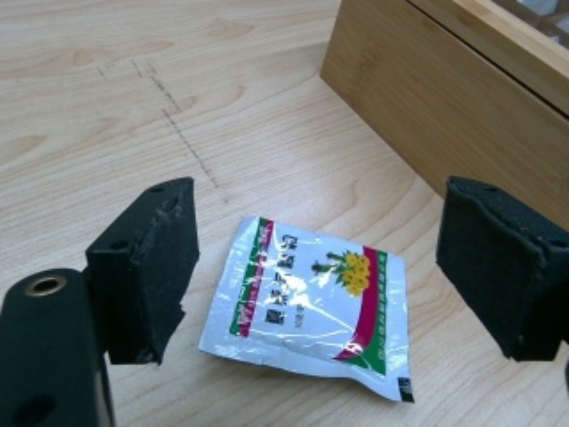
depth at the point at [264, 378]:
15 centimetres
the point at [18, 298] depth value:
7 centimetres
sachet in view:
YES
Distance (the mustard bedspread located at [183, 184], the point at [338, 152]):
Not in frame
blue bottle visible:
NO
